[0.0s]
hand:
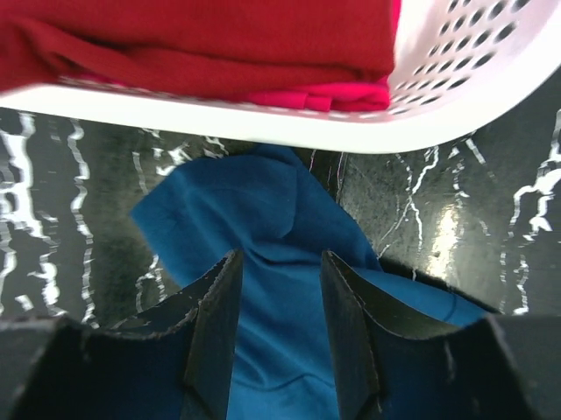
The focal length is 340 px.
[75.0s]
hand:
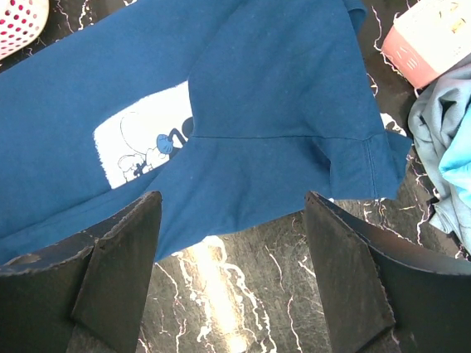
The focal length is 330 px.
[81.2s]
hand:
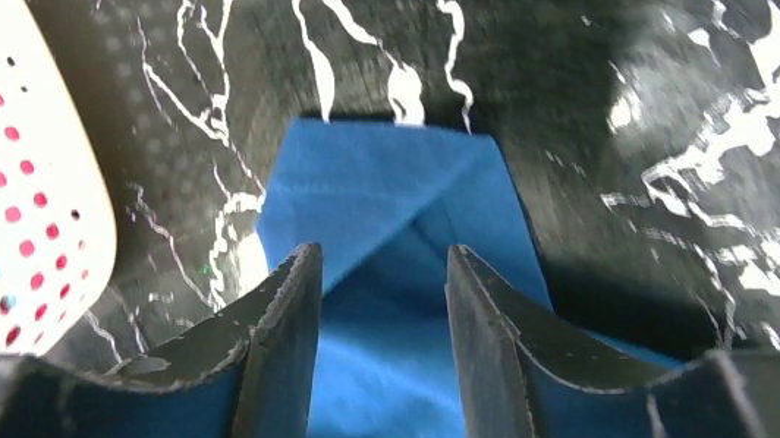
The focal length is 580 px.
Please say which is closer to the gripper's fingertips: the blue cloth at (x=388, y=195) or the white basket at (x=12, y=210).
blue cloth

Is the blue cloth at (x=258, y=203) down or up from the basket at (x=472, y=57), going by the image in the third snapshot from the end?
down

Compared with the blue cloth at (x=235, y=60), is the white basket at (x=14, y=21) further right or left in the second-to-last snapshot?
left

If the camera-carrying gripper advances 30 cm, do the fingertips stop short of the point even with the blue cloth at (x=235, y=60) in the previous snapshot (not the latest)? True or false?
False.

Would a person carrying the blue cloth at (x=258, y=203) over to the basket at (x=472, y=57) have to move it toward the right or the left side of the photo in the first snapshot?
right

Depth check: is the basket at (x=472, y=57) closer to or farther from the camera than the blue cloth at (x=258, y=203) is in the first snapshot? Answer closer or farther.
closer

